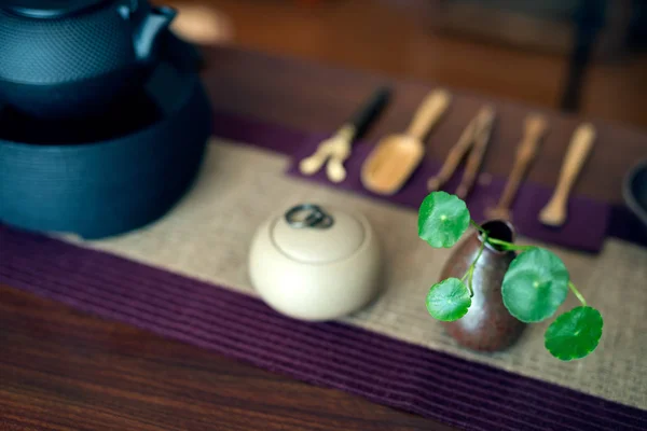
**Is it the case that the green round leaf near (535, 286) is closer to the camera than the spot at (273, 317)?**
Yes

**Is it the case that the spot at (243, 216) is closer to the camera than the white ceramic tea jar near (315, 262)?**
No

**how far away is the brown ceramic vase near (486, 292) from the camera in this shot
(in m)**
Around 0.674 m

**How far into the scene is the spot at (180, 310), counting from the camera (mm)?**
Around 751 mm

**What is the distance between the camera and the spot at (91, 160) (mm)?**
Around 740 mm

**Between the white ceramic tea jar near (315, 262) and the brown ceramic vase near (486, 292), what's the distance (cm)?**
Around 12.4 cm

